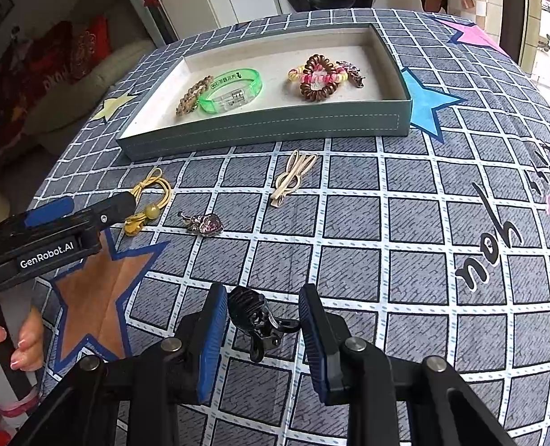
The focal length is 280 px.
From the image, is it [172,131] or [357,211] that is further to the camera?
[172,131]

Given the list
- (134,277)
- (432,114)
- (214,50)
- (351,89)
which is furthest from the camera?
(214,50)

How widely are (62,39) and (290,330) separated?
2481 millimetres

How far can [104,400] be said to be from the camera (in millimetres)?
52

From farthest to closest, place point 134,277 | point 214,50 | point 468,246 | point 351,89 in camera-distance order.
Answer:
point 214,50
point 351,89
point 134,277
point 468,246

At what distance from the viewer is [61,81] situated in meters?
1.368

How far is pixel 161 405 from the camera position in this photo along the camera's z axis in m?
0.048

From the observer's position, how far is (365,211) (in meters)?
0.178

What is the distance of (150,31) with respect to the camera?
1.082m

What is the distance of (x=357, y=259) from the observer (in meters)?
0.162

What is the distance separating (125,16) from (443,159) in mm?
1766

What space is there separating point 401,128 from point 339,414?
0.206 m

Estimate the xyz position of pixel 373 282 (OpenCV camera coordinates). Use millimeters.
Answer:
(58, 34, 152)

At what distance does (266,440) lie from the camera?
0.116 m

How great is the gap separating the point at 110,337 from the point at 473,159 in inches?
12.42

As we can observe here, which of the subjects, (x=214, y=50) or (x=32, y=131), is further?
(x=32, y=131)

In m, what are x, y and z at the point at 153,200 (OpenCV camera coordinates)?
(-0.110, -0.021, 0.234)

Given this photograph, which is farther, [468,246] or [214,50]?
[214,50]

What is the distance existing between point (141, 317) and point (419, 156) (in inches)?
9.47

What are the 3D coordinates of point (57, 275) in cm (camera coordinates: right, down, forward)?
(-22.4, 5.5, 21.8)

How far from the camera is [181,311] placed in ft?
0.555

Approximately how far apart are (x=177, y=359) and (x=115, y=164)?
0.982 ft

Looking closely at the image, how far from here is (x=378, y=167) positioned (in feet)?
0.637
